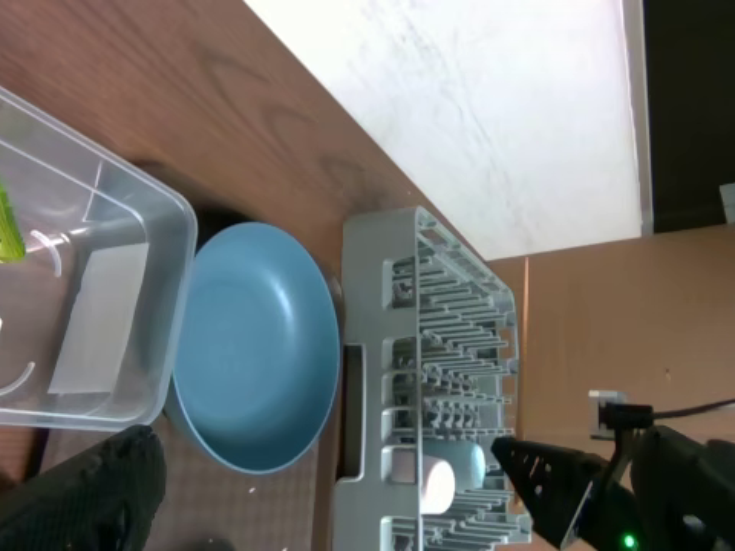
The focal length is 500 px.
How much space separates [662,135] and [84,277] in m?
0.78

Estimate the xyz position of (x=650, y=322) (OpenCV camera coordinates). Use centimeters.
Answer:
(57.7, 9.5, 97.9)

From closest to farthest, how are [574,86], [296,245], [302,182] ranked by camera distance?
[296,245], [302,182], [574,86]

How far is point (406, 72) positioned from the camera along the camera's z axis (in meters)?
0.63

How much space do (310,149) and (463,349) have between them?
0.47 m

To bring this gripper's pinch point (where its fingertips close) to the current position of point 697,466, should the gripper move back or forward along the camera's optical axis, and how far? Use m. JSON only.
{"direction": "back", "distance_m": 0.021}

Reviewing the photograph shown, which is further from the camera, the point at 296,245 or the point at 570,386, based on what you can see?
the point at 570,386

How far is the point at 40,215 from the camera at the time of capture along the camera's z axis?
1.023ft

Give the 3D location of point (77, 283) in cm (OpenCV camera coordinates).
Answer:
(-18.5, 0.5, 32.7)

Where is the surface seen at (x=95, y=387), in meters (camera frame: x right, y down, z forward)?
(-0.151, 0.063, 0.285)

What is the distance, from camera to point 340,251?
0.63 meters

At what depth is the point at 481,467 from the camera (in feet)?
2.09

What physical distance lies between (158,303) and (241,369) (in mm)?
172

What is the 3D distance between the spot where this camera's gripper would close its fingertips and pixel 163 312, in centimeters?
22.4

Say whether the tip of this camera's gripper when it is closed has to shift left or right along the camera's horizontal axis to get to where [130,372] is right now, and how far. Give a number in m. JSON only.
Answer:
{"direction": "left", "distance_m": 0.133}

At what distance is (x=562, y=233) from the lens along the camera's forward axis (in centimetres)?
105.4

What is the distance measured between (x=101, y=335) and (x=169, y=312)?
51 mm

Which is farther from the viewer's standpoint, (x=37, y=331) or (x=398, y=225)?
(x=398, y=225)

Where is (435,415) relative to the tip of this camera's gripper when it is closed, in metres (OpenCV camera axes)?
(0.102, 0.183, 0.669)

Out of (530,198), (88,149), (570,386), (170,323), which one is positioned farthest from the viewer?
(570,386)

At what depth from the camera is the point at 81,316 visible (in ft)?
1.04

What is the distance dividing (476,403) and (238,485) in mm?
575

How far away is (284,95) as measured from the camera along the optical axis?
1.867ft

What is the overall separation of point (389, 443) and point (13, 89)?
0.44 m

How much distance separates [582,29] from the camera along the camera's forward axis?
1.827ft

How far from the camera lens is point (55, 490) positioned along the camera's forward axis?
70 millimetres
